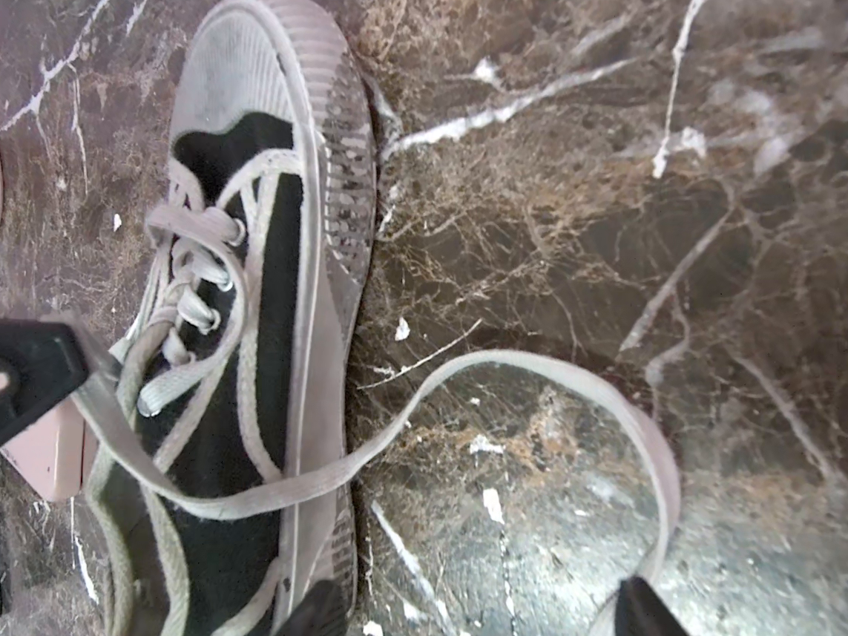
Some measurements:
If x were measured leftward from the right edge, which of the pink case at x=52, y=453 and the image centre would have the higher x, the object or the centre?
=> the object
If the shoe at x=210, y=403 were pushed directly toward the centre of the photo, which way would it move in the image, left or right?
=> right
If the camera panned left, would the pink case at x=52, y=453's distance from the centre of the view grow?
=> no
